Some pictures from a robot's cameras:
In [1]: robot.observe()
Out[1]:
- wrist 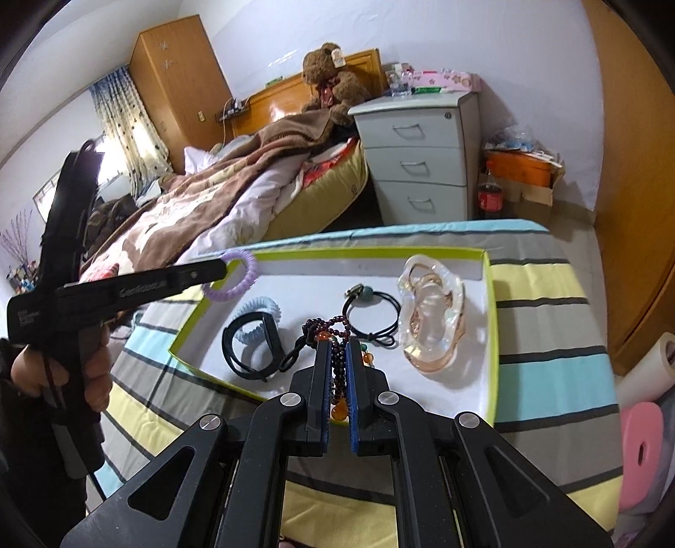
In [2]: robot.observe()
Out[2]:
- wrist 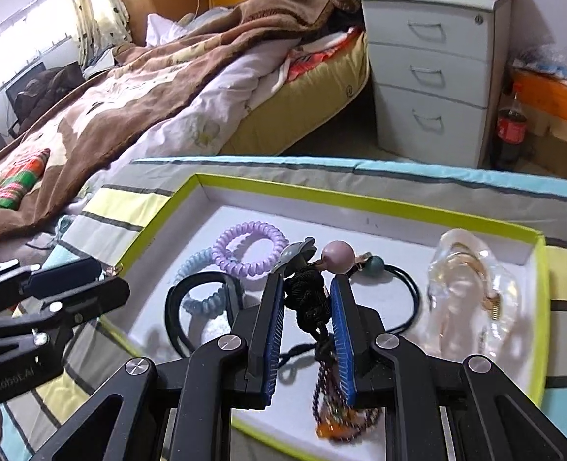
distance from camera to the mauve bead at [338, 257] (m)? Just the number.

0.126

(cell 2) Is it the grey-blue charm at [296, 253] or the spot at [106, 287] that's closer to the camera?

grey-blue charm at [296, 253]

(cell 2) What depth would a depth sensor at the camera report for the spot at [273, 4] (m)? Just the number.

0.817

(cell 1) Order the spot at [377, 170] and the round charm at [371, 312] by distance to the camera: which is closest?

round charm at [371, 312]

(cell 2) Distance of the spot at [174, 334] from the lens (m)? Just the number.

0.172

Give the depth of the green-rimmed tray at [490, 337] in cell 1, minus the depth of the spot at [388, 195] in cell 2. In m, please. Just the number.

-0.078

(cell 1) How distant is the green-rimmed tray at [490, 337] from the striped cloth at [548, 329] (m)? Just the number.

0.065

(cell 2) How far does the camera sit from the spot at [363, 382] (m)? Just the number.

0.068

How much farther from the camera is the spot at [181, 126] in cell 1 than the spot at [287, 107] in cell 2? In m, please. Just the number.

0.768

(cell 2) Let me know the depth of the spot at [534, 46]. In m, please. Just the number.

0.639

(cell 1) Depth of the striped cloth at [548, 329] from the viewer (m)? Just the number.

0.154

